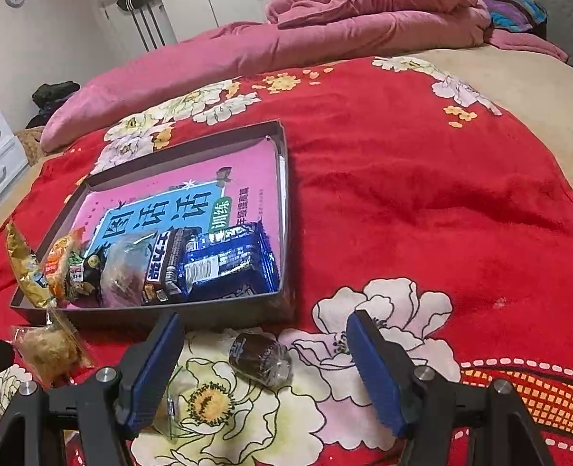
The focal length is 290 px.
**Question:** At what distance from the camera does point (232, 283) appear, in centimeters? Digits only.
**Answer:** 18.1

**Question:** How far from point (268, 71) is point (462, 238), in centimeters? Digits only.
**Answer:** 57.2

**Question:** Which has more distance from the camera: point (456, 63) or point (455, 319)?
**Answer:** point (456, 63)

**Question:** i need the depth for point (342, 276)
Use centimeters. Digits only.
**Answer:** 19.0

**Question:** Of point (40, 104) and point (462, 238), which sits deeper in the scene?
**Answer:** point (40, 104)

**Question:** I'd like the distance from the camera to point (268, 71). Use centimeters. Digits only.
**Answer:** 59.3

